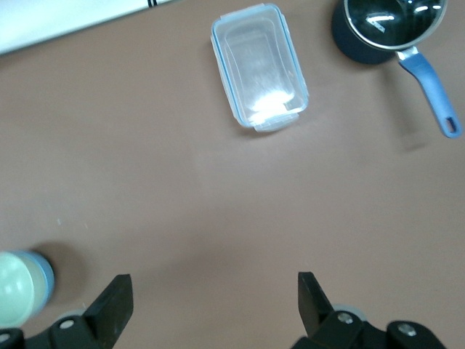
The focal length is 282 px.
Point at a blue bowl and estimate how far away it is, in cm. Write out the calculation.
Location: (48, 279)
Opposite edges: (27, 251), (27, 320)
Size in pixels = 320 - 251 = 69 px
Physical size ~ 12.2 cm
Depth = focal length * physical size / size in pixels = 282 * 12.2 / 69 = 49.9 cm
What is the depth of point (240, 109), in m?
0.518
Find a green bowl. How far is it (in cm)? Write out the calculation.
Location: (13, 289)
Opposite edges: (27, 251), (27, 320)
Size in pixels = 320 - 251 = 69 px
Physical size ~ 12.2 cm
Depth = focal length * physical size / size in pixels = 282 * 12.2 / 69 = 49.9 cm
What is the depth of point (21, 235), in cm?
59.0
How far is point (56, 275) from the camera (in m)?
0.588
